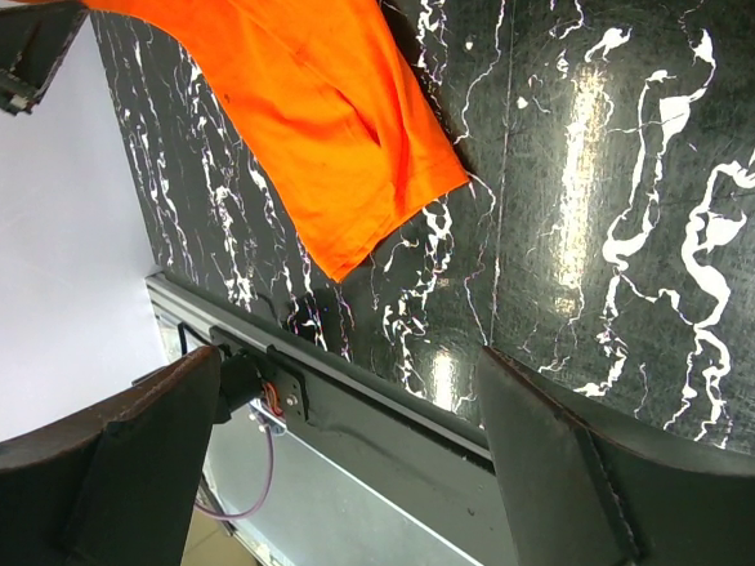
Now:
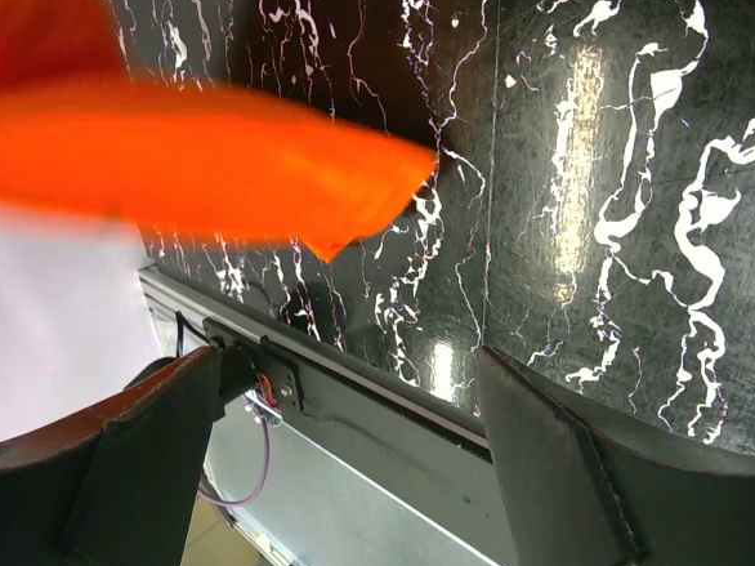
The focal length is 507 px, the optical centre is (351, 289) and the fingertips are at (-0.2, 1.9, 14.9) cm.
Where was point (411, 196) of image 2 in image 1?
[422, 211]
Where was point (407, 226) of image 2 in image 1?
[417, 240]
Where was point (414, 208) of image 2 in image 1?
[424, 223]
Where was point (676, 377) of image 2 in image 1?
[682, 394]
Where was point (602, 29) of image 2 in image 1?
[613, 55]
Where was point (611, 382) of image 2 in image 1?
[617, 397]
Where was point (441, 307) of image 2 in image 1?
[449, 320]
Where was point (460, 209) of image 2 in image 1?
[470, 225]
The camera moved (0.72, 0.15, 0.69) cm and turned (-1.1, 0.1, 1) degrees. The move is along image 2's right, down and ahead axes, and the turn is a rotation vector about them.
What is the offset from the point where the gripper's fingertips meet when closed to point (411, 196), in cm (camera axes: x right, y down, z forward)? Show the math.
Match in image 1: (422, 211)
Lens distortion: small
Corrected for the turn = (422, 211) rotated by (1.1, -0.1, -1) degrees = (420, 200)
Parallax in x = 420 - 411 = 9 px, too small to triangulate
Depth: about 35.8 cm
Right of the camera = (x - centre x) * depth / focal length = (411 - 351) * 35.8 / 507 = 4.2 cm
Down from the camera = (y - centre y) * depth / focal length = (196 - 289) * 35.8 / 507 = -6.6 cm
From the fingertips = (right, down, depth) - fingertips = (4.2, -6.6, 35.8) - (-0.2, 1.9, 14.9) = (4.4, -8.5, 20.9) cm
Between the fingers? no
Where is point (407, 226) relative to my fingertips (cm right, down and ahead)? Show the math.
Match in image 1: (417, 240)
Lens distortion: small
Corrected for the turn = (417, 240) rotated by (1.1, -0.1, -1) degrees = (415, 229)
Parallax in x = 415 - 407 = 8 px, too small to triangulate
Depth: about 38.4 cm
Right of the camera = (x - centre x) * depth / focal length = (407 - 351) * 38.4 / 507 = 4.2 cm
Down from the camera = (y - centre y) * depth / focal length = (226 - 289) * 38.4 / 507 = -4.8 cm
From the fingertips = (right, down, depth) - fingertips = (4.2, -4.8, 38.4) - (-0.2, 1.9, 14.9) = (4.4, -6.7, 23.5) cm
Between the fingers? no
